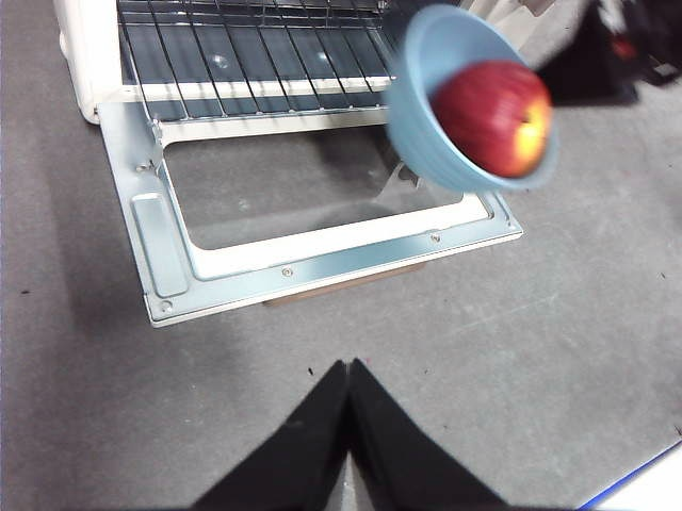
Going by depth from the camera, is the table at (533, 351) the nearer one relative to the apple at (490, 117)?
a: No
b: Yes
a
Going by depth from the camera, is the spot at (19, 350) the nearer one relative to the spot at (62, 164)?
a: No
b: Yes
b
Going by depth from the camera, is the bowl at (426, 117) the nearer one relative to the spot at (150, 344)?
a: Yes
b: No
a
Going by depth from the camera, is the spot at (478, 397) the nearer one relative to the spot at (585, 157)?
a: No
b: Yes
b
